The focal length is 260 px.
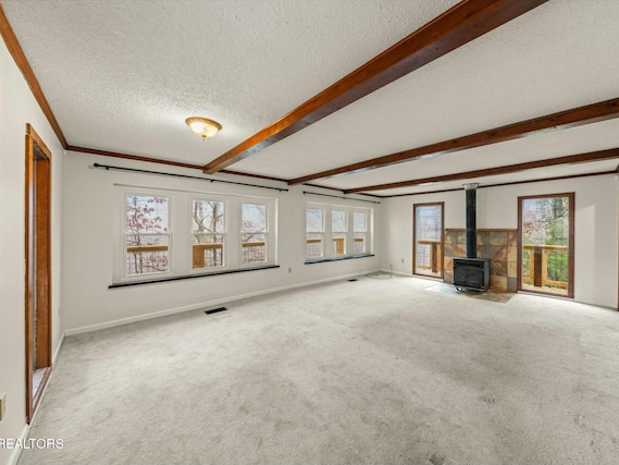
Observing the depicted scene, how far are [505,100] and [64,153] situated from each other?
4.81m

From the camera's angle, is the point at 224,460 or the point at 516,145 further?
the point at 516,145

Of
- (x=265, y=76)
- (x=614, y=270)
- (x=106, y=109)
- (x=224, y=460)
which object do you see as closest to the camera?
(x=224, y=460)

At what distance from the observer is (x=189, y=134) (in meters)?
2.94

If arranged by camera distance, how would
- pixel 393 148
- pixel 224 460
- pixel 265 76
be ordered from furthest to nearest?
pixel 393 148
pixel 265 76
pixel 224 460

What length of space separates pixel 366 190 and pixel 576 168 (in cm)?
376

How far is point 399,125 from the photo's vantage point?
8.66 feet

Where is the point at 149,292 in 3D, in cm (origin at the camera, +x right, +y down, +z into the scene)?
(-238, 89, 387)

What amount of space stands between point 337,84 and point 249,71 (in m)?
0.61

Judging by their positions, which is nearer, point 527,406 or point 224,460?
point 224,460

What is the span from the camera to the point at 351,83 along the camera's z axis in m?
1.73

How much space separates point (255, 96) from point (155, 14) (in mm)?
859

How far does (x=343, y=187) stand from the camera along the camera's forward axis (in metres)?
6.50

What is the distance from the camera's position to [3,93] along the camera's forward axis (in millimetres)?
1416

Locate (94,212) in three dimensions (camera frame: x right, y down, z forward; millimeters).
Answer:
(-2849, -258, 3448)

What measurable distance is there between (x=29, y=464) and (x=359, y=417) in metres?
2.00

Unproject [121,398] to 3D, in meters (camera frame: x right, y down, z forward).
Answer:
(-1.50, 1.32, 2.08)

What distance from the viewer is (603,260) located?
4.36 metres

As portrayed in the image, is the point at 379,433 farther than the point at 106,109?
No

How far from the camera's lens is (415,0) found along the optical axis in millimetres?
1173

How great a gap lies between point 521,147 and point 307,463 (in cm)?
404

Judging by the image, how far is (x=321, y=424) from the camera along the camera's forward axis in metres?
1.78

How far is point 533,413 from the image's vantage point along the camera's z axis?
1.86 meters
